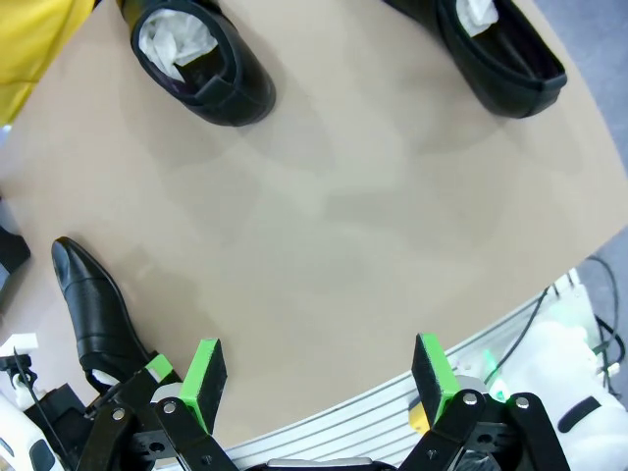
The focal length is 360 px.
Input: Tell me how far into the scene pixel (51, 442) sits, measured from the camera. Give it in centimeters. Just the number.
Output: 20.8
Input: What depth would a depth sensor at the camera report for pixel (76, 33)? Give it in centimeters. Just the number.
Output: 33.8
Input: Checking: how far is pixel (376, 313) from my camera right now? Give it in centimeters. Just the number.
Output: 36.6
Input: Which has more distance from the camera: pixel (530, 310) or pixel (153, 454)?
Output: pixel (530, 310)
Input: Of the two, pixel (110, 262) and pixel (551, 167), which one is farther back?
Output: pixel (110, 262)
